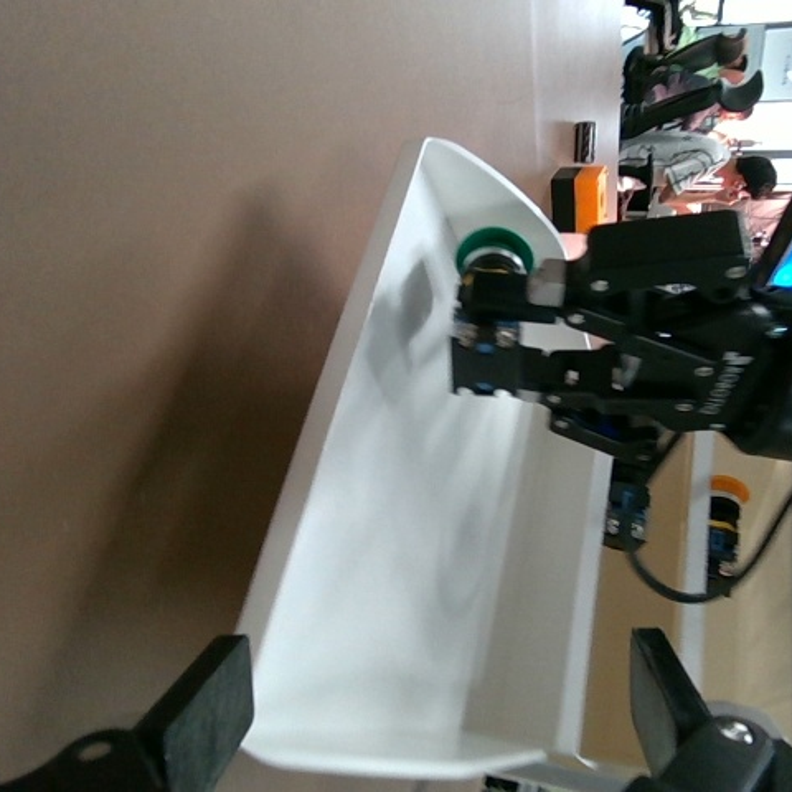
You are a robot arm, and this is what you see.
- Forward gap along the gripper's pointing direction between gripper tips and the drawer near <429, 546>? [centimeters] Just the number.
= 18.1
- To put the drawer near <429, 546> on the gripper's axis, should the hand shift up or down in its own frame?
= down
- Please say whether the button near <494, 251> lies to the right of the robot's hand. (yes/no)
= yes
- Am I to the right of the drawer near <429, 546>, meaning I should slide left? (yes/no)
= yes
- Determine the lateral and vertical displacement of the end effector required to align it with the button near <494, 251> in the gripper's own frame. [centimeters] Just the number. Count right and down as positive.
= [1.4, -12.0]
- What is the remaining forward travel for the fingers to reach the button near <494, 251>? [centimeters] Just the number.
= 14.2
